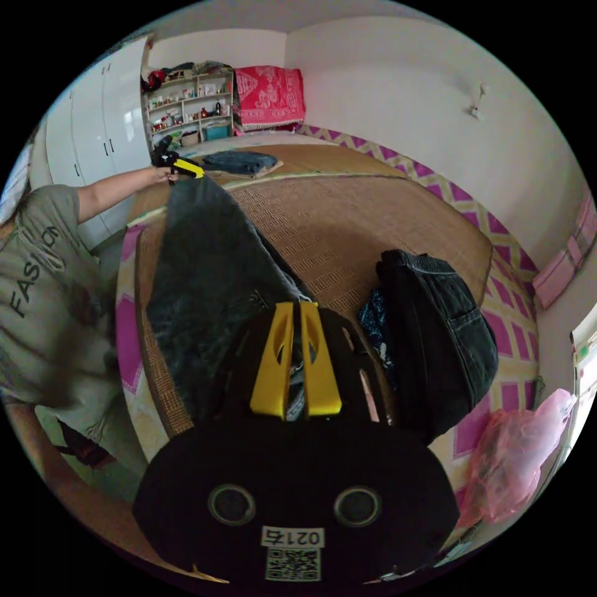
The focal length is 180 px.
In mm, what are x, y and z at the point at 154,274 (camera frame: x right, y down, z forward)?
(-419, -85, 394)

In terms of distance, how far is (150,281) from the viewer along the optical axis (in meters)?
0.385

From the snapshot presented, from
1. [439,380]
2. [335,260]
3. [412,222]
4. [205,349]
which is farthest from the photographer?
[412,222]

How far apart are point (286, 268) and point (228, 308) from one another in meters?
0.161

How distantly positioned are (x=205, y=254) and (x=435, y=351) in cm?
56.3

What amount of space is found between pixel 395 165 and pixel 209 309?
2077mm

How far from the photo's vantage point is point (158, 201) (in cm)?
60.1

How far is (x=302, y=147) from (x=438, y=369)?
1948mm

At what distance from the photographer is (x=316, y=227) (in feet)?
1.833

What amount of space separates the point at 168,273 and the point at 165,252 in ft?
0.318

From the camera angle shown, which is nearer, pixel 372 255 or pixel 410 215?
pixel 372 255

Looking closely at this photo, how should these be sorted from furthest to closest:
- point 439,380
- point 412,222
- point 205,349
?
1. point 412,222
2. point 205,349
3. point 439,380

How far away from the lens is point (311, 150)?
4.086ft

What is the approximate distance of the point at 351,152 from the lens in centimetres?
142.6

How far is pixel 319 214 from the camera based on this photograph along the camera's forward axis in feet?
1.982

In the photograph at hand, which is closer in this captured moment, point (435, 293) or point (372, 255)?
point (435, 293)

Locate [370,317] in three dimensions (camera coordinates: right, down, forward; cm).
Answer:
(14.1, 2.7, 35.1)

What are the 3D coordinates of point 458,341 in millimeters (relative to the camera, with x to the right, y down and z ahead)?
(290, 69, 246)

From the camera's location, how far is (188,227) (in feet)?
1.577

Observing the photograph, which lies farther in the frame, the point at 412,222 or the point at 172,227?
the point at 412,222

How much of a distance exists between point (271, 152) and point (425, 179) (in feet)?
4.606

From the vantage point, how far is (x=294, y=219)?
1.869 feet

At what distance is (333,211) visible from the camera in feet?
2.071
